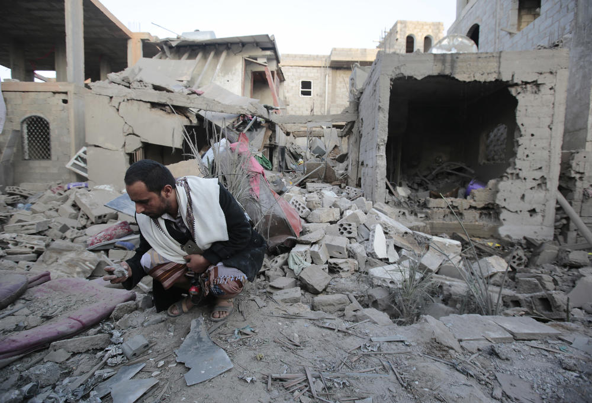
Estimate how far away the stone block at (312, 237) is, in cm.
400.0
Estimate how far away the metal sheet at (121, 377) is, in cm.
156.9
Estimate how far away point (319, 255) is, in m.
3.773
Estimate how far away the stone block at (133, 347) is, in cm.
177.8
